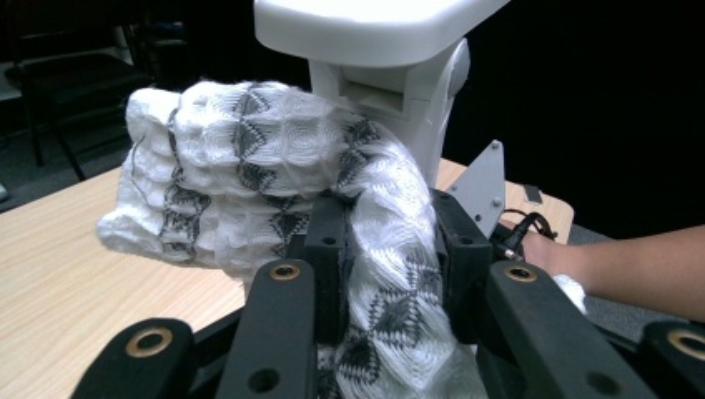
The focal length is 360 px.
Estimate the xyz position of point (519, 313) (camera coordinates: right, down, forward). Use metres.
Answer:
(0.028, 0.019, 0.060)

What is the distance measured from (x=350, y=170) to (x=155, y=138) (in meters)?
0.061

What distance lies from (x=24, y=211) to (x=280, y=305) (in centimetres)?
55.5

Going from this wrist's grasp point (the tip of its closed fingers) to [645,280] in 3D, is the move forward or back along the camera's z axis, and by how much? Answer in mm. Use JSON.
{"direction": "forward", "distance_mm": 199}

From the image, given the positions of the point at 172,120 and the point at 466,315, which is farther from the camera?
the point at 172,120

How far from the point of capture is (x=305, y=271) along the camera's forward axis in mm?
71

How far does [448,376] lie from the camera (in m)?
0.076

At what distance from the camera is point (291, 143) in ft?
0.327

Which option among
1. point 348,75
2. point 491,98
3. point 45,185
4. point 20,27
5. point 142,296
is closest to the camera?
point 348,75

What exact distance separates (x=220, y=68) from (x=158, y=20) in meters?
0.598

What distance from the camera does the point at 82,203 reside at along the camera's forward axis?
1.537 feet

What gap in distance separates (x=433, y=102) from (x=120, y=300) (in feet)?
1.248

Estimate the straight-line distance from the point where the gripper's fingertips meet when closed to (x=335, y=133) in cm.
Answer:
3.3

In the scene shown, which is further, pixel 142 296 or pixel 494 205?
pixel 142 296

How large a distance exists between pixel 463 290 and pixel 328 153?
0.048m

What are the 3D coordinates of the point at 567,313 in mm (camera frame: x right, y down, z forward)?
(36, 19, 60)

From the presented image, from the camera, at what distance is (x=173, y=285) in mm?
375

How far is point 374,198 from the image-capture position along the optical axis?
86 mm

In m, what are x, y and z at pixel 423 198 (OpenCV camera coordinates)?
(0.017, 0.000, 0.088)

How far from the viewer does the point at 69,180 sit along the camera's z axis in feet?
4.988

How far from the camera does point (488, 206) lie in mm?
254

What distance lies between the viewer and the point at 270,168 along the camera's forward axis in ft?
0.327

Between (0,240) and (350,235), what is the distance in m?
0.512

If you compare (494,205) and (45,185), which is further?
(45,185)

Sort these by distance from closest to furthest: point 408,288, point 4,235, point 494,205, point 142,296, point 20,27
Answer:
point 408,288 → point 494,205 → point 142,296 → point 4,235 → point 20,27

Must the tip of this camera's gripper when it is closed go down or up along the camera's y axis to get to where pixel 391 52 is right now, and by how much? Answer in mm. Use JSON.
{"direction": "up", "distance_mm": 42}

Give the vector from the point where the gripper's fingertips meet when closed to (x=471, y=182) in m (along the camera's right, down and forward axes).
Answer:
(0.079, -0.021, 0.156)
